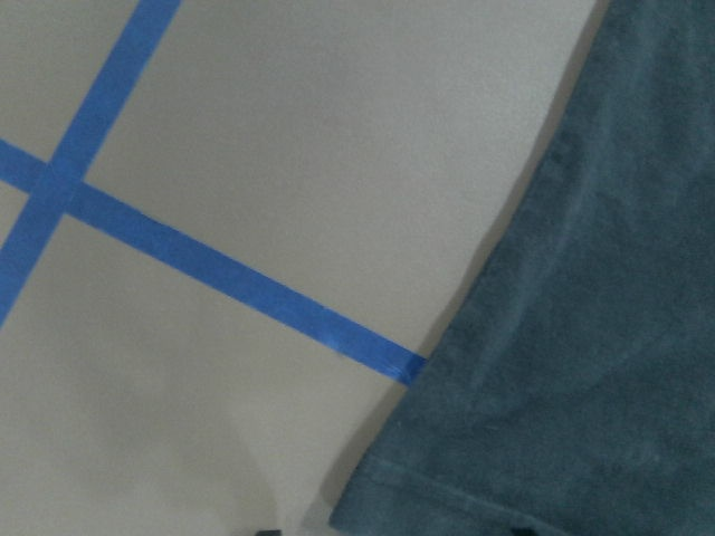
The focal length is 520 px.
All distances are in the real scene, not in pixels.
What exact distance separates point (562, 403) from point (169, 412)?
119mm

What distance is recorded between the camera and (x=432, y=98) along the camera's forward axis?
15.8 centimetres

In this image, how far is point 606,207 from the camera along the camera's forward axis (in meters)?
0.165

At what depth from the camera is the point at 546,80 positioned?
0.530 feet

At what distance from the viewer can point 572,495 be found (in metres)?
0.162

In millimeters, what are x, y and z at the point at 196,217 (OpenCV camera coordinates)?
(-47, -16, 150)

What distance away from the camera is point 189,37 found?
150 mm

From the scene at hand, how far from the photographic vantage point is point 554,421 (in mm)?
161

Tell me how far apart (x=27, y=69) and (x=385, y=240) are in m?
0.112

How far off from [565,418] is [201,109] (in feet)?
0.472

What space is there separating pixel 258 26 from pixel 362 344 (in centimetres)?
9.9

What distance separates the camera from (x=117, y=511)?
149 mm

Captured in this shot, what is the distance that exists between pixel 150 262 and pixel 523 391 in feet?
0.386

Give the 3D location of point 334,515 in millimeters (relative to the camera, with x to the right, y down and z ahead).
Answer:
(-7, 73, 155)

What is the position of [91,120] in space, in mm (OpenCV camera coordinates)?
(-75, -43, 147)

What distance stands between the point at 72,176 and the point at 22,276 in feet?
0.102

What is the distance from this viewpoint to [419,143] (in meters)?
0.158

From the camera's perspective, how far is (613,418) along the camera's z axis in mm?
163
